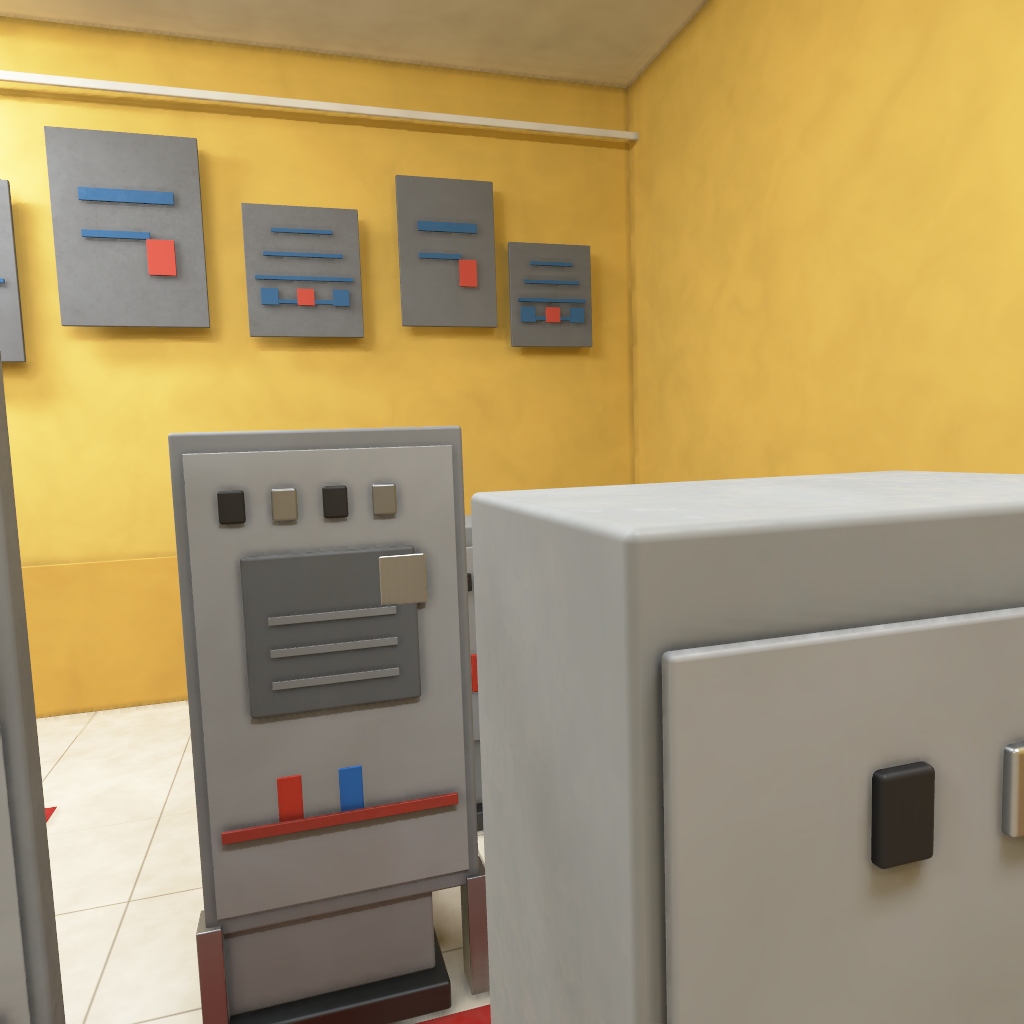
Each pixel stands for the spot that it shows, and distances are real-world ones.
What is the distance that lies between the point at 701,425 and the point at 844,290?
4.312 ft

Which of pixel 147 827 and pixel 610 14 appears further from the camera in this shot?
pixel 610 14

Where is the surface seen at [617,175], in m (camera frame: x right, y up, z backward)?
(0.739, 2.358, -5.087)

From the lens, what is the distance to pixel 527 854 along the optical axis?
0.72m

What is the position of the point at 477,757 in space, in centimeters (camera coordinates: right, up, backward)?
(-13.7, -97.4, -288.0)

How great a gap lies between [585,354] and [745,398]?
1474 millimetres

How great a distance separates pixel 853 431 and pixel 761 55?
201.3cm

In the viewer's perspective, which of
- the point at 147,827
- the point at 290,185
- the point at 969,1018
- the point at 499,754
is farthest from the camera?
the point at 290,185

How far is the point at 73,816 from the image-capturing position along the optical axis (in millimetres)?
3078

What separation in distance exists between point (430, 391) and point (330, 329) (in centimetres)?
74.6

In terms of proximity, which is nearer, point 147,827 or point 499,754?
point 499,754

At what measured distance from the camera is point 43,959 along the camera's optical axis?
123.8 centimetres

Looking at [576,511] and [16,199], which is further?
[16,199]

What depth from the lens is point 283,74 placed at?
442.5 cm

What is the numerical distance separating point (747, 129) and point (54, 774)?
4753mm

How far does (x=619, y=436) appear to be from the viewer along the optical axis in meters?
5.25

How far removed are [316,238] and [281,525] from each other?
10.620 feet

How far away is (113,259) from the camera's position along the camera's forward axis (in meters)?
4.14

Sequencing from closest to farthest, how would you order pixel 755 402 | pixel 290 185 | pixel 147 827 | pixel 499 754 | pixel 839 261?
pixel 499 754, pixel 147 827, pixel 839 261, pixel 755 402, pixel 290 185

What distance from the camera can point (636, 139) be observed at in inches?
195.00

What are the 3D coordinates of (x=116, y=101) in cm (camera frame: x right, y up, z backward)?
(-228.0, 236.7, -418.5)

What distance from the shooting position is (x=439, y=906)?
2.39 meters

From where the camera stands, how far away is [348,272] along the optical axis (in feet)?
14.79
